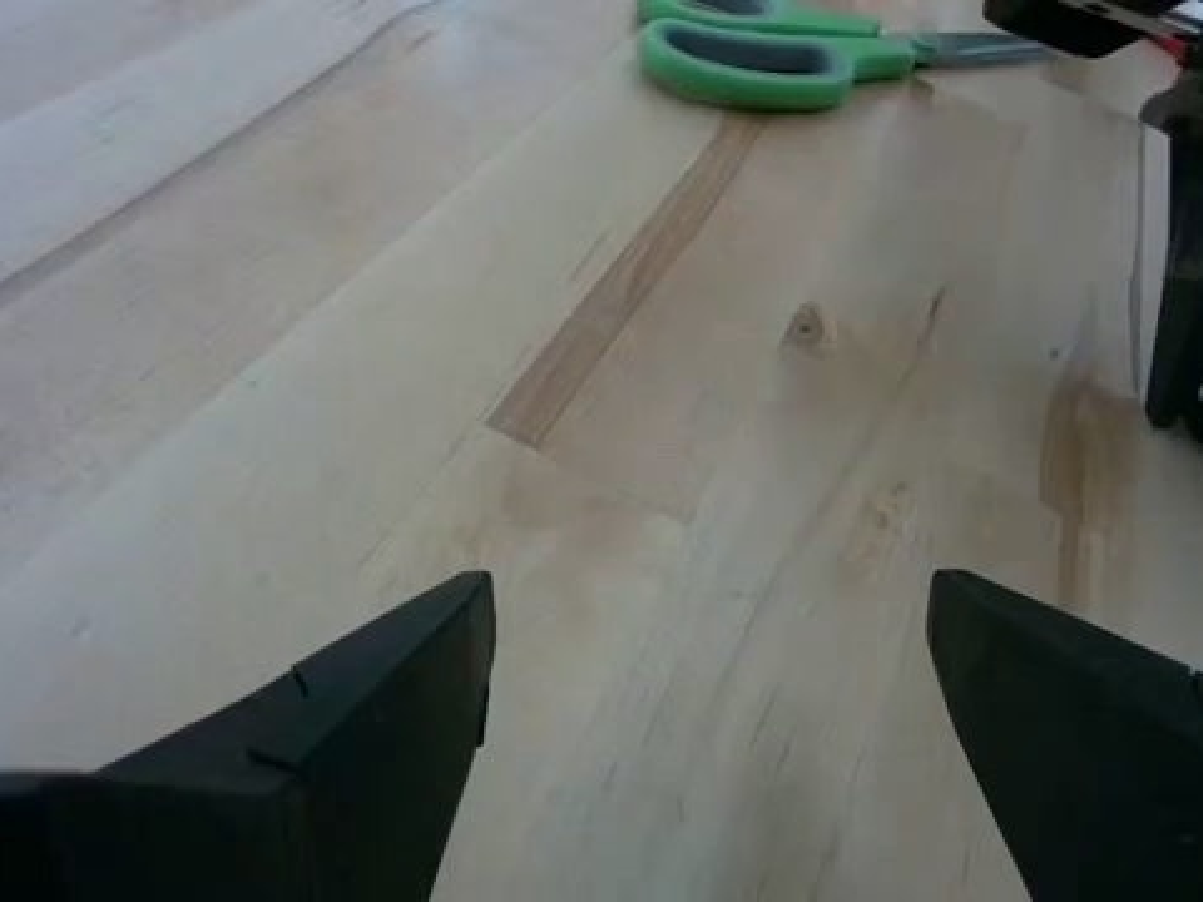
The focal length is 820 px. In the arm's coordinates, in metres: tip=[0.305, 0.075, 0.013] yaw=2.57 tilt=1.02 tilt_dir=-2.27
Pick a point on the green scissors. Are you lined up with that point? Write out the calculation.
Green scissors: at (750, 53)
Where the gripper would land, going straight down: (666, 688)
Gap right in the image ≈ 0.029 m
Gap up in the image ≈ 0.209 m
Image right, in the arm's axes = (cos(yaw), sin(yaw)) = (cos(2.57), sin(2.57)) = (-0.841, 0.541)
Image up, in the arm's axes = (-sin(yaw), cos(yaw)) = (-0.541, -0.841)
Move = gap right × image right + gap up × image up = 0.029 × (-0.841, 0.541) + 0.209 × (-0.541, -0.841) = (-0.137, -0.160) m
New position = tip + move = (0.305, 0.075) + (-0.137, -0.160) = (0.168, -0.085) m
Distance to move = √((-0.137)² + (-0.160)²) = 0.211 m
Lined up (within 0.02 m)? 0.211 ≥ 0.02, so no
